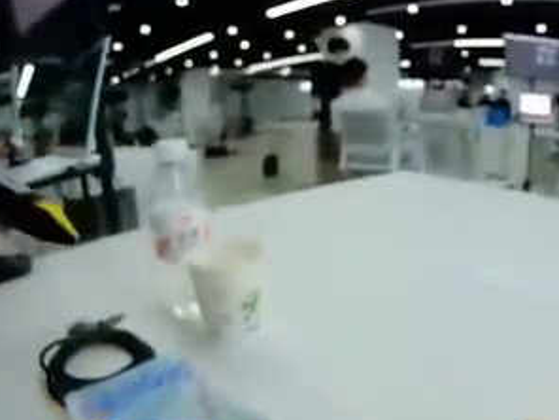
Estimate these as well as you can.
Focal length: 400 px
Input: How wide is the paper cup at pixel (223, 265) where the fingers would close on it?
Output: About 0.056 m
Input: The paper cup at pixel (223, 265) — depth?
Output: About 0.330 m
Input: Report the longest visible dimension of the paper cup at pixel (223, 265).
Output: About 0.092 m
